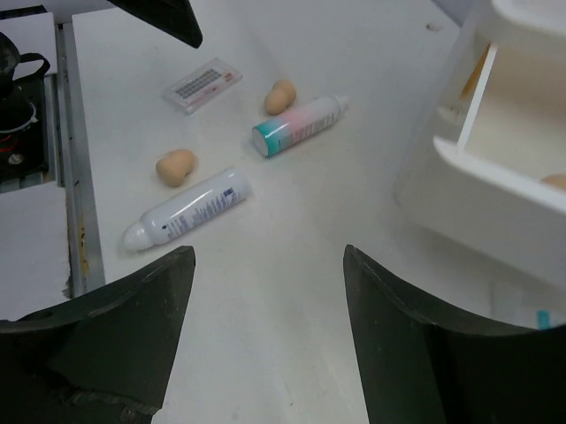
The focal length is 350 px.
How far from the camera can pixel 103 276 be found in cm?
39.8

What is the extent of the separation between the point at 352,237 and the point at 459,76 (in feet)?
0.68

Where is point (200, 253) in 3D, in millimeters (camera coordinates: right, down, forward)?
(-99, 44, 414)

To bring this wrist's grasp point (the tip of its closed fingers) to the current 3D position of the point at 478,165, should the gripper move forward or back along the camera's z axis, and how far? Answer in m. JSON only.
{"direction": "forward", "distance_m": 0.063}

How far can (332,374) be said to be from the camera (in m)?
0.35

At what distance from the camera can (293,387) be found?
343 millimetres

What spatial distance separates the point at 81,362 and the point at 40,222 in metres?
0.45

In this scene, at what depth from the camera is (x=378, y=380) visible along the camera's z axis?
9.9cm

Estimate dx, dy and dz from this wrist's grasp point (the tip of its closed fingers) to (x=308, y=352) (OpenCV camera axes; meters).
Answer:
(0.032, 0.124, 0.210)

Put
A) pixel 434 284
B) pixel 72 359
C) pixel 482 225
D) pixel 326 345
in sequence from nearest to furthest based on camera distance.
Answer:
pixel 72 359 → pixel 482 225 → pixel 326 345 → pixel 434 284

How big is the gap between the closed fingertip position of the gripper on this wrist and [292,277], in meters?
0.26

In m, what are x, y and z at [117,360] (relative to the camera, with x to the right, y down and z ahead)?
(-0.039, 0.034, 0.081)

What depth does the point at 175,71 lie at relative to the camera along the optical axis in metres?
0.58

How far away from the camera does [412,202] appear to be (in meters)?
0.27

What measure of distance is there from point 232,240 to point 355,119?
10.70 inches

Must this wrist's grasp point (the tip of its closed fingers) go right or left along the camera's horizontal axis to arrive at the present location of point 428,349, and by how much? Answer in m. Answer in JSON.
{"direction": "right", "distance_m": 0.034}

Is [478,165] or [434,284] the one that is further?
[434,284]

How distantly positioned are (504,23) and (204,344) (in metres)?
0.38

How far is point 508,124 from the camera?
308 mm

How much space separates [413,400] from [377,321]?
0.03m

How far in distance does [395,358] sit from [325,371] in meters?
0.29

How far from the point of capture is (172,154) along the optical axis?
45.3 cm

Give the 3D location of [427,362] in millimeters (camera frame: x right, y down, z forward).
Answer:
(28, 28, 67)

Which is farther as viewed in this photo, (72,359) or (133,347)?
(133,347)

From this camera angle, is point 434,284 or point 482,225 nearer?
point 482,225

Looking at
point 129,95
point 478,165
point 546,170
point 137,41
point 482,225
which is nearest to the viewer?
point 478,165

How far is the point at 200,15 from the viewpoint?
667mm
